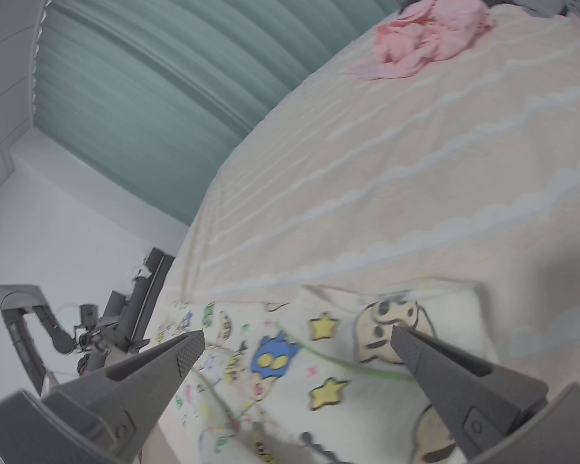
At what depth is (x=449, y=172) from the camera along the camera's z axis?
0.128 meters

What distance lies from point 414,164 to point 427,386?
0.566 ft

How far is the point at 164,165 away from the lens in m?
1.712

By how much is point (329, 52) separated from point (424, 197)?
1351 millimetres

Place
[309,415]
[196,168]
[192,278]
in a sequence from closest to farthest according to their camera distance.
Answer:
[309,415], [192,278], [196,168]

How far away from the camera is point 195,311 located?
0.366 m

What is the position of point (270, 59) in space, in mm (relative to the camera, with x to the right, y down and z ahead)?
(-128, -1095, 1015)

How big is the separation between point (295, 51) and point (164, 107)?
107.5cm

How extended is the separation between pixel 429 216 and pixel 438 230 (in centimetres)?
1.4

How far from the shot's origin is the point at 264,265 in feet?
0.875

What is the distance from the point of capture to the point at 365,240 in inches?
6.43

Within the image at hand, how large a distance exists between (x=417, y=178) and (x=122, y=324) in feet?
8.214

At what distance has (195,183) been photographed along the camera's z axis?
190.1 centimetres

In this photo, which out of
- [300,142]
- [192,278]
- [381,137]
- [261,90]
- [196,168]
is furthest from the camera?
[196,168]

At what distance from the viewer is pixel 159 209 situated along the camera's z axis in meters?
2.221

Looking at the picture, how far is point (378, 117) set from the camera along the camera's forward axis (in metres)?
0.240

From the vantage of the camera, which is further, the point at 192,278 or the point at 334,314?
the point at 192,278

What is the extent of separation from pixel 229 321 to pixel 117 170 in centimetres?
249.2

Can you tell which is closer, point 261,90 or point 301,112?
point 301,112

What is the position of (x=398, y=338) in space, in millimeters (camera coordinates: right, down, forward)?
(53, 52, 82)

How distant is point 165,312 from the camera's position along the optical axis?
0.613 metres

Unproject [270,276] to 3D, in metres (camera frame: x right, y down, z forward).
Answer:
(-0.025, 0.055, 0.243)
